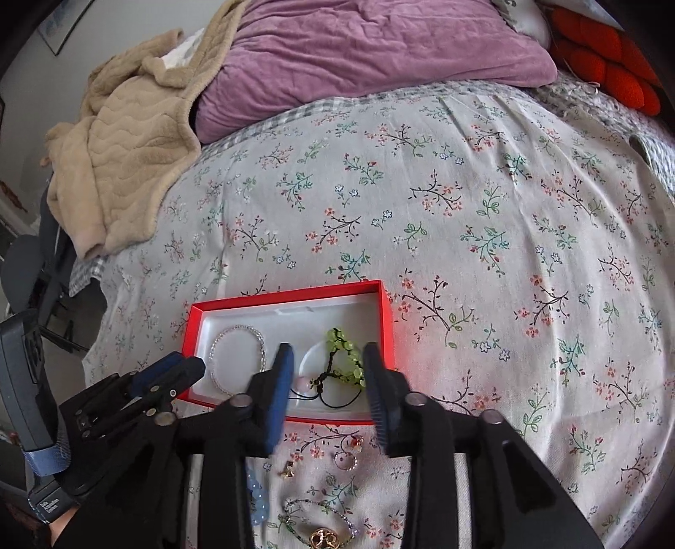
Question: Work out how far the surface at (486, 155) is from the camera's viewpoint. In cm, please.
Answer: 21.8

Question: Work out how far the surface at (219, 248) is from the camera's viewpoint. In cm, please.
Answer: 32.8

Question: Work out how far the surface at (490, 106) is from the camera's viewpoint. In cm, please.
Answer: 23.8

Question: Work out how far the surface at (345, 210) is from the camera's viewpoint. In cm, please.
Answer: 27.2

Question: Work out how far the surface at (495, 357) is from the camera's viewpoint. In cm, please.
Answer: 16.5

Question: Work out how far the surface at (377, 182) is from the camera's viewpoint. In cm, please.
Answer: 26.5

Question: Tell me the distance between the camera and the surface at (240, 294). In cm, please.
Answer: 28.1

